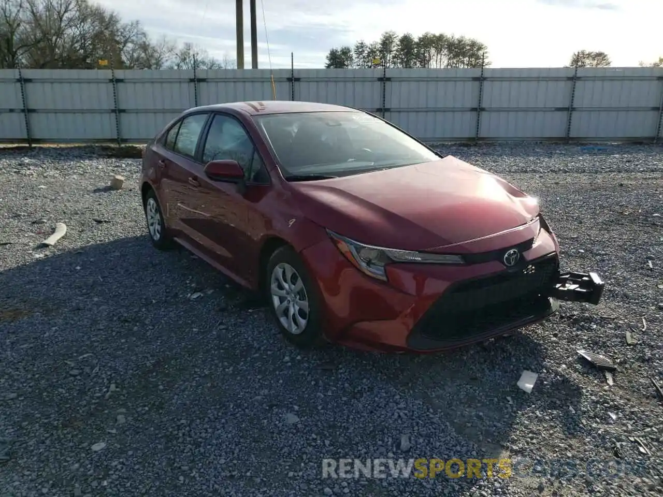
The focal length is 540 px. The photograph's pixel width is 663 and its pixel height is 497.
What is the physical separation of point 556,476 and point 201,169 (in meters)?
3.60

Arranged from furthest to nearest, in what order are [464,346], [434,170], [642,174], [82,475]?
[642,174], [434,170], [464,346], [82,475]

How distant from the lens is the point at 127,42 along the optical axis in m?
45.1

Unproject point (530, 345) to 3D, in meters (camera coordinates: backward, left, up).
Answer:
(-3.66, -1.34, -0.66)

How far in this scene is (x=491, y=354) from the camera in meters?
3.56

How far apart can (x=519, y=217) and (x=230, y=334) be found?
7.16 ft

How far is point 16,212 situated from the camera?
26.6 feet

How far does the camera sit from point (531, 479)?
2.51m

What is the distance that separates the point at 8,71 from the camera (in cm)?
1583

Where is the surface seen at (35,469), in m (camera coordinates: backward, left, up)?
(-2.62, 1.43, -1.07)

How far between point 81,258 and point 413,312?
428cm

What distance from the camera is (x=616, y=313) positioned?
411 cm

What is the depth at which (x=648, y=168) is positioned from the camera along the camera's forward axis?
38.4 ft

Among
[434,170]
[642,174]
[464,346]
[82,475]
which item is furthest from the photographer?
[642,174]

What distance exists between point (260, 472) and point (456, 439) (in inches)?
39.4

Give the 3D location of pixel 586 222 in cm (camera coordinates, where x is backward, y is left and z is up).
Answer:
(-671, -315, 32)

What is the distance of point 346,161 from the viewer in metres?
4.20

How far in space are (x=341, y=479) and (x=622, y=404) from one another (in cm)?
167

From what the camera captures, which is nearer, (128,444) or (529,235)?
(128,444)

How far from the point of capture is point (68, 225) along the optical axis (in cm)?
731

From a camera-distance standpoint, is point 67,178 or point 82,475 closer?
point 82,475

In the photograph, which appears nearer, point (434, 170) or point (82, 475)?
point (82, 475)

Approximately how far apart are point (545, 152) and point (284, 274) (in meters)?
13.1
